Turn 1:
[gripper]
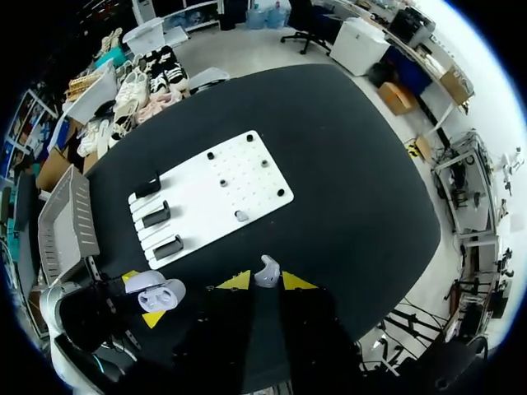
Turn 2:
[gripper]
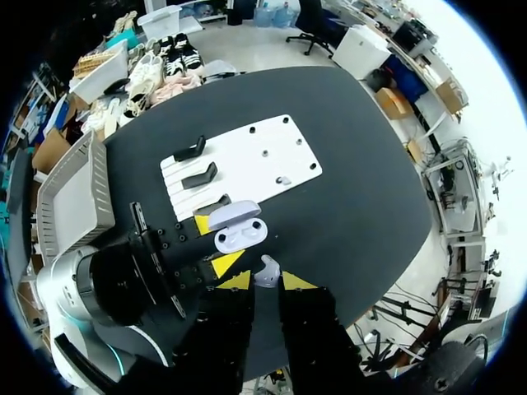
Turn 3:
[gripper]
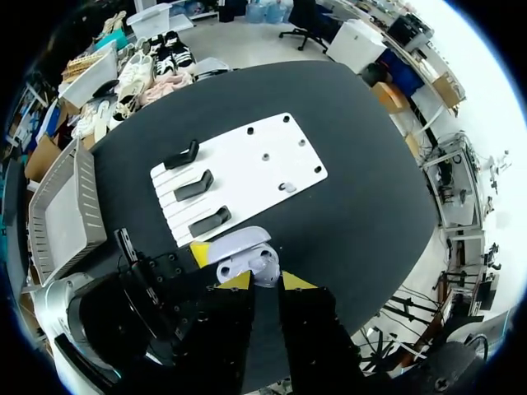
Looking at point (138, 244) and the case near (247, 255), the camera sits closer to the case near (247, 255).
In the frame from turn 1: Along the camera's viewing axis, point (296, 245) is 296 mm out.
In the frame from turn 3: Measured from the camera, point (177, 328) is 120 mm away.
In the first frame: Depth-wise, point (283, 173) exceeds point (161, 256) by 75 mm.
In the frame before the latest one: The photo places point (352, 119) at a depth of 405 mm.
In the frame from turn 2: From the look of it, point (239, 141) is 327 mm from the camera.
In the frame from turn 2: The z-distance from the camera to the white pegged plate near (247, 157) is 325 mm.
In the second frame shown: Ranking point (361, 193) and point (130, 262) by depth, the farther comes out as point (361, 193).
